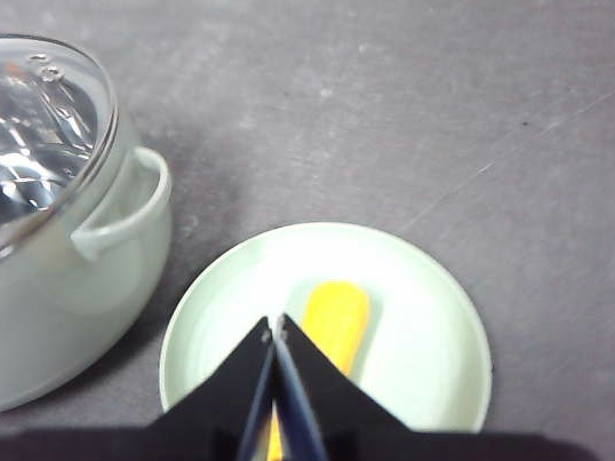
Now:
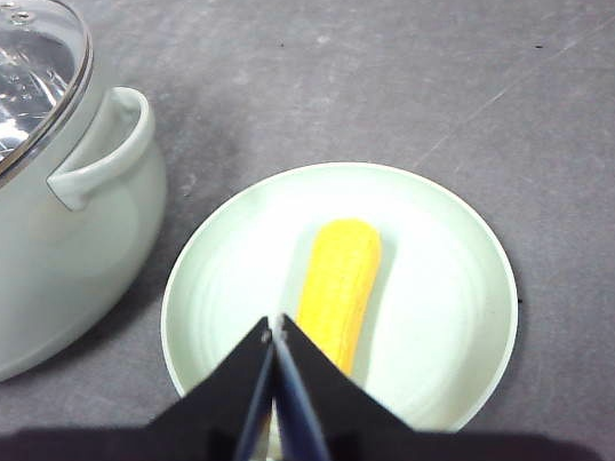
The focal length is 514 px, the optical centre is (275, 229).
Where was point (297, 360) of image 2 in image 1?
on the gripper
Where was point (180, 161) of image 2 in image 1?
[183, 202]
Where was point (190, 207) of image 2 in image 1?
[190, 249]
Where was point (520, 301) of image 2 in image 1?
[494, 370]
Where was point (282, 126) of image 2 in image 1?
[283, 176]
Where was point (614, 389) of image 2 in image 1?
hidden
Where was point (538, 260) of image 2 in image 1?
[511, 332]
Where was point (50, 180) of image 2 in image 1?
[74, 236]
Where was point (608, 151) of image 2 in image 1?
[580, 233]
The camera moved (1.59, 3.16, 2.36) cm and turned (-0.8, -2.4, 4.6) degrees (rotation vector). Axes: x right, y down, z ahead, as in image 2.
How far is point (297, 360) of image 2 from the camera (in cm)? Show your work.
Match in image 1: it moves with the camera, so can't triangulate
Depth ≈ 10.4 cm
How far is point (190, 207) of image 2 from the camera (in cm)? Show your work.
Match in image 1: (190, 249)
Lens distortion: small
With the camera's turn undone = (190, 249) rotated by (0.8, 2.4, -4.6) degrees = (214, 248)
Parallax in y = 248 - 207 = 41 px
Pixels from centre = 248 - 229 = 19 px
Depth = (focal length · move down - pixels from centre · move ahead) / parallax = (514 · 3.16 - 19 · 2.36) / 41 = (1624.24 - 44.84) / 41 = 1579.4 / 41 = 38.5 cm
